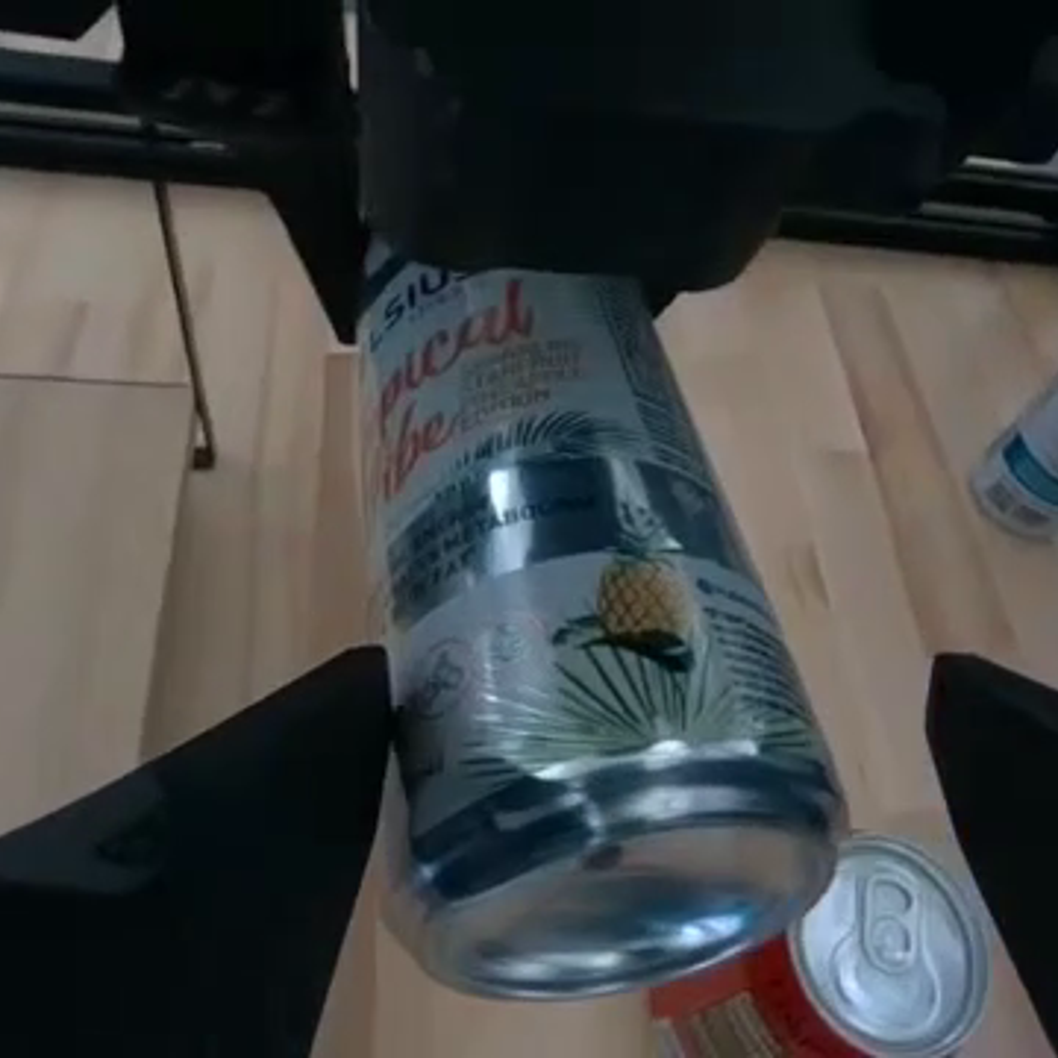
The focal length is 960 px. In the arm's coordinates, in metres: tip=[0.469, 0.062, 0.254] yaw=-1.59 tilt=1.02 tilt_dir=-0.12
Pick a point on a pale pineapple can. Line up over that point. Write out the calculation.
Pale pineapple can: pixel (571, 633)
Spot straight below the gripper: (687, 703)
Offset right in the picture ~ -0.014 m
Offset up in the picture ~ 0.006 m
Picture right, in the arm's axes = (cos(yaw), sin(yaw)) = (cos(-1.59), sin(-1.59)) = (-0.019, -1.000)
Picture up, in the arm's axes = (-sin(yaw), cos(yaw)) = (1.000, -0.019)
Move = offset right * picture right + offset up * picture up = -0.014 * (-0.019, -1.000) + 0.006 * (1.000, -0.019) = (0.006, 0.014) m
Target = tip + move = (0.469, 0.062) + (0.006, 0.014) = (0.475, 0.076) m
Length of the move = sqrt(0.006**2 + 0.014**2) = 0.015 m
Lined up already (within 0.02 m)? 0.015 < 0.02, so yes
